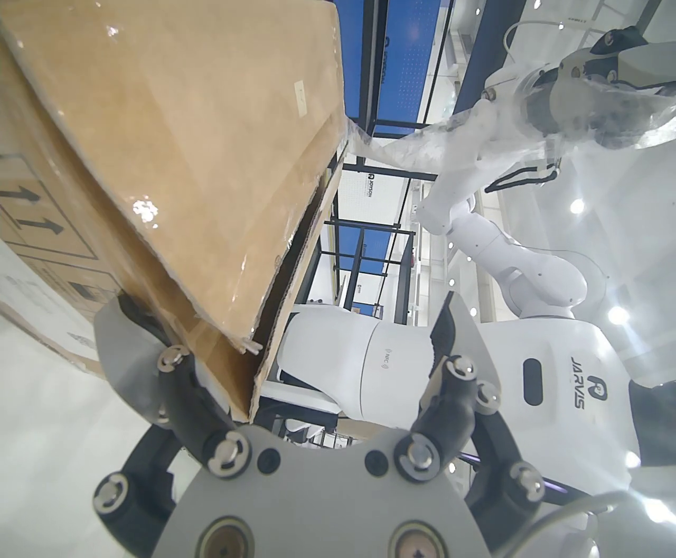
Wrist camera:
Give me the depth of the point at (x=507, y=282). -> About 0.559 m.
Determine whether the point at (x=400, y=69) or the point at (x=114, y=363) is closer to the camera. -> The point at (x=114, y=363).
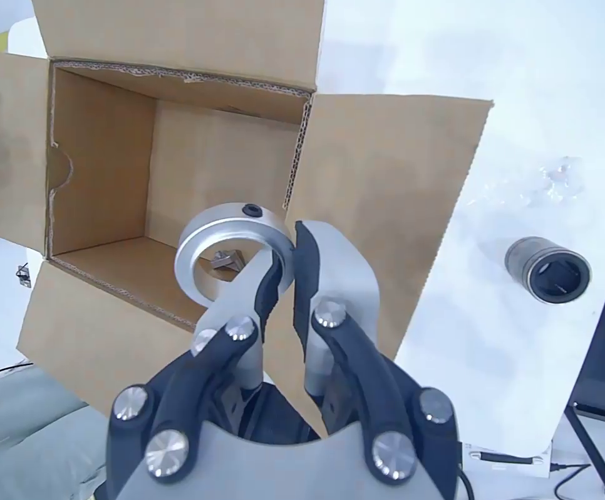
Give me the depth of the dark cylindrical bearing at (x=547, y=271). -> About 0.272 m.
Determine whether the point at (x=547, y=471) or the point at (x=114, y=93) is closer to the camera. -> The point at (x=114, y=93).
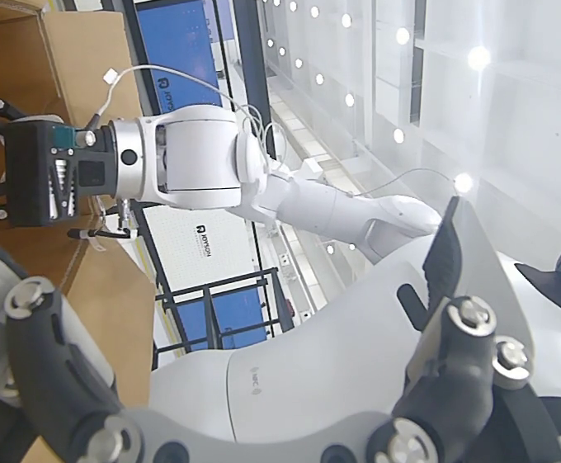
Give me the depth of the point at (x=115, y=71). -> About 0.467 m.
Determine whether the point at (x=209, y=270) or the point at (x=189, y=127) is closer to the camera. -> The point at (x=189, y=127).
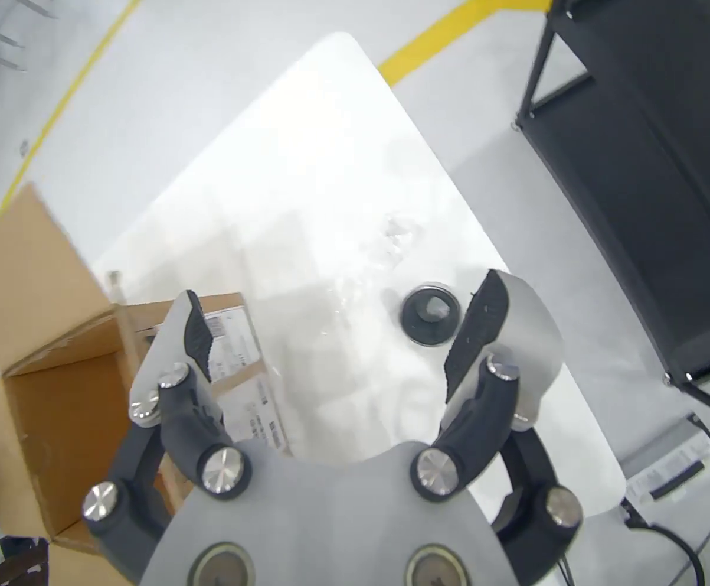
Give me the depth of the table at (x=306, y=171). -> About 0.339 m.
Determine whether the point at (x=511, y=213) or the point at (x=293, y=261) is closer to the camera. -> The point at (x=293, y=261).
